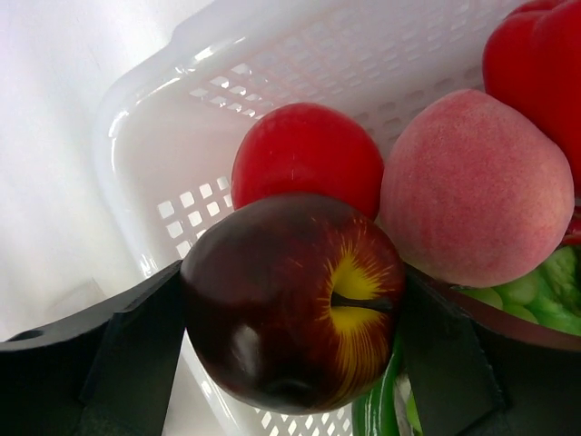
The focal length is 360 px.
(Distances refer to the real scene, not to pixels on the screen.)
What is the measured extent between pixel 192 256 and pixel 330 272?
4.7cm

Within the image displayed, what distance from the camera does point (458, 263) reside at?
130 millimetres

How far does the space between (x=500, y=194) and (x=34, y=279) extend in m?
0.399

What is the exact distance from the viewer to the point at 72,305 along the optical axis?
34.0cm

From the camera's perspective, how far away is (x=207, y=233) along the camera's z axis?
0.398 ft

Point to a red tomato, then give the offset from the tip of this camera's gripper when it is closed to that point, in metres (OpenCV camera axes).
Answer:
[304, 163], offset (0.006, -0.044, 0.001)

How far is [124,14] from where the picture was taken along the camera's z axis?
232mm

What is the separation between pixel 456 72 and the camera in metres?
0.185

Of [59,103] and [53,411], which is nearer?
[53,411]

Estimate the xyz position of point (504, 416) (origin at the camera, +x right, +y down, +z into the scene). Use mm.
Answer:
(41, 38, 69)

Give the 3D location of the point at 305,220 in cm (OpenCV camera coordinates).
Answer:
(0.4, 0.0, 11.2)

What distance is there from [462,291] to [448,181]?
51 mm

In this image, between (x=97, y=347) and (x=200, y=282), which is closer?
(x=97, y=347)

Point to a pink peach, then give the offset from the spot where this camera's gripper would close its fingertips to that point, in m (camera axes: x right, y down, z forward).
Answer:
(477,186), offset (0.064, -0.031, -0.029)

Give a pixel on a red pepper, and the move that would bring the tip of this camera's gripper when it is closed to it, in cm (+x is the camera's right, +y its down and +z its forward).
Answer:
(536, 54), offset (8.9, -7.9, -2.3)

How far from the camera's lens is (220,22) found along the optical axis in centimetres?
11.9

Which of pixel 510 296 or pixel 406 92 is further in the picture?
pixel 406 92

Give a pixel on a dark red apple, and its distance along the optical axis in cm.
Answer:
[290,291], 10.1 cm

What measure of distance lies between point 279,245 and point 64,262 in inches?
11.90

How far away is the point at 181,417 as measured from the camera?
34.8 cm

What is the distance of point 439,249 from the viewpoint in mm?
131
